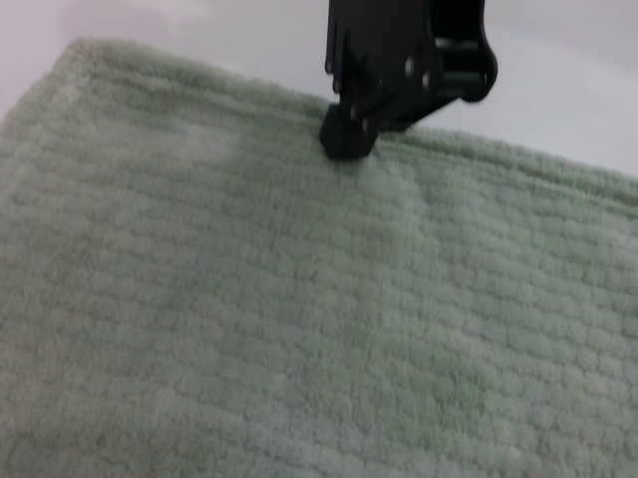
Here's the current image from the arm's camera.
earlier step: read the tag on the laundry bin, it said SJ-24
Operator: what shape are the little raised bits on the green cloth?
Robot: small rounded bumps in rows
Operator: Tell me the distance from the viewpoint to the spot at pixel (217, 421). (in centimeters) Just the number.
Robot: 19.9
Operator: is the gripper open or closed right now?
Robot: looks closed
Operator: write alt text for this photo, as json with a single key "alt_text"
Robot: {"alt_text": "a black gripper at the edge of a pale green textured cloth on a white surface"}
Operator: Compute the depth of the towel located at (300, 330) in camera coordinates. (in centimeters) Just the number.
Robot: 21.7
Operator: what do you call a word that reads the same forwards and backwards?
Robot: a word like that is called a palindrome.
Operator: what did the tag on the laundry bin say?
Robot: SJ-24
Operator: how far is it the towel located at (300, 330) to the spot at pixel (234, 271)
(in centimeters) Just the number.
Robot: 3.4
